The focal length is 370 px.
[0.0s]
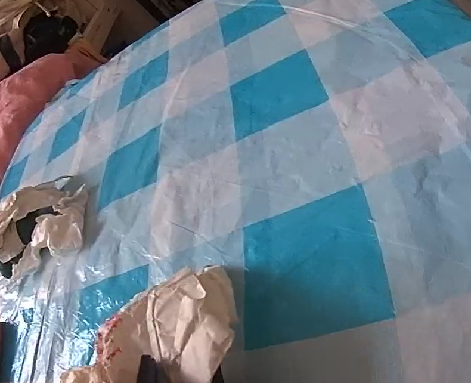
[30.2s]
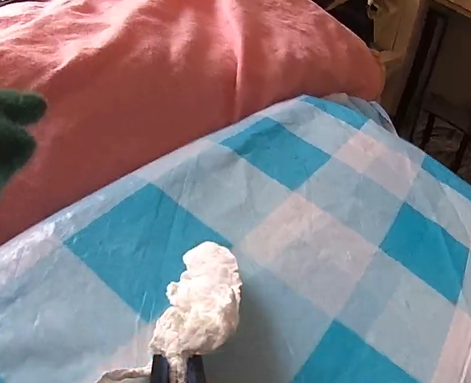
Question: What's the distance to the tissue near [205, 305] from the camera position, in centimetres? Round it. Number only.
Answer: 12

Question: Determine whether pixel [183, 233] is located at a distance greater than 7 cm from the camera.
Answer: yes

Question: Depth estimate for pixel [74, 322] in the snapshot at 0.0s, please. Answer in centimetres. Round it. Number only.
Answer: 19

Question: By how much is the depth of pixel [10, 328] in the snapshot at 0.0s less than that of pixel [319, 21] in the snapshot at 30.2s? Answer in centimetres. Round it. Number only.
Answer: 18

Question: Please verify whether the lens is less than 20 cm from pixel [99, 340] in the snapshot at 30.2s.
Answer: yes

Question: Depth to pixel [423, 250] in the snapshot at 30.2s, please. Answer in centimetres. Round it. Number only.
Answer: 19

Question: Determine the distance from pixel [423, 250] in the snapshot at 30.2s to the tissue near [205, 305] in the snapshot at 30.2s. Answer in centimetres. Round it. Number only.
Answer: 14

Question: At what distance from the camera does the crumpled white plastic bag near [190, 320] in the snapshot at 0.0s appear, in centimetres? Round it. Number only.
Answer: 11

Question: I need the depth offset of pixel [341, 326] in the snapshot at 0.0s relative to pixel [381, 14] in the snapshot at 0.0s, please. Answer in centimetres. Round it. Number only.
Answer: -8

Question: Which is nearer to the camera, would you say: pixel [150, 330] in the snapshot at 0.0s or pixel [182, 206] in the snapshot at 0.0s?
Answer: pixel [150, 330] in the snapshot at 0.0s

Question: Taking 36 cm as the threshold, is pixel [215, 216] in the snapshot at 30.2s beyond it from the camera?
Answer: no

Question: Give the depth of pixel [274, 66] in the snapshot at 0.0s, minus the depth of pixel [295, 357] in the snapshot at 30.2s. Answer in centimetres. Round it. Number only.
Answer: 9

